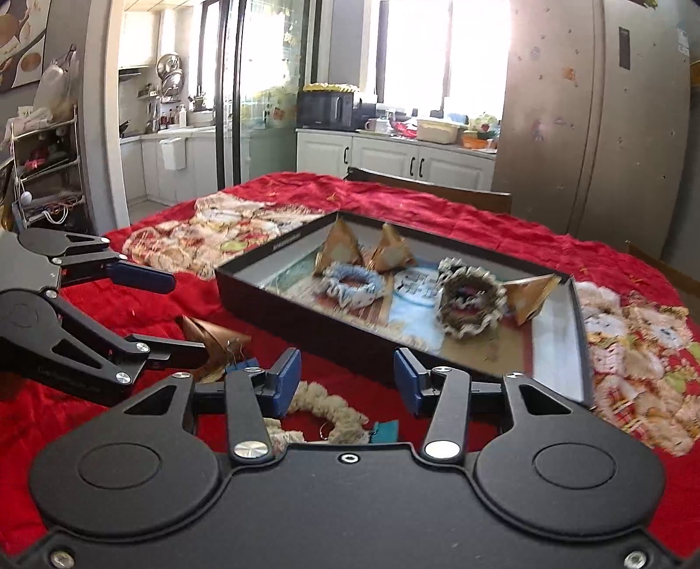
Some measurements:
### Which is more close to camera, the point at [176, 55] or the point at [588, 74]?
The point at [588, 74].

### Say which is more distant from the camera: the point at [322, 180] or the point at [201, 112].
The point at [201, 112].

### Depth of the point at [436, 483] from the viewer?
0.047 m.

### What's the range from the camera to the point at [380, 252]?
0.367 m.

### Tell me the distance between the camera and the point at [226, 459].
0.053 m.

